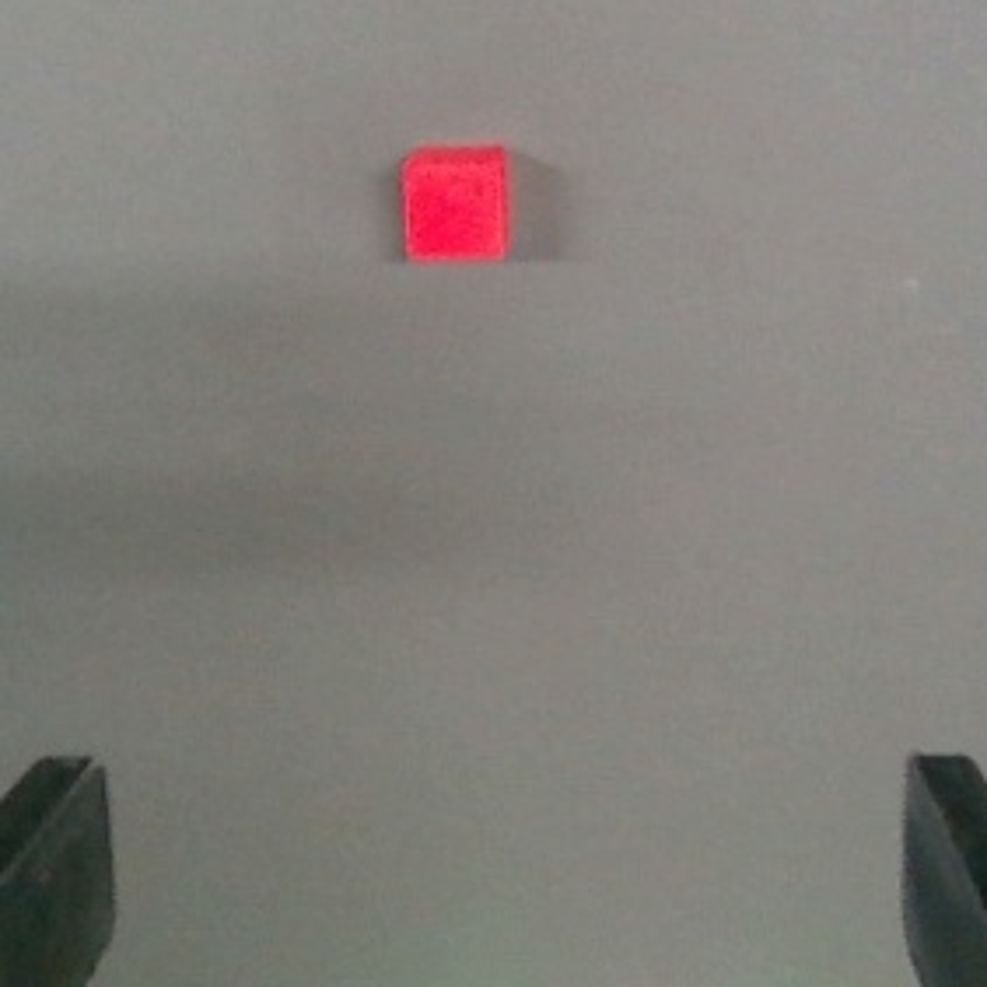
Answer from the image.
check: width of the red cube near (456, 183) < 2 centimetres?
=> No
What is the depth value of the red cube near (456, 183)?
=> 49.2 centimetres
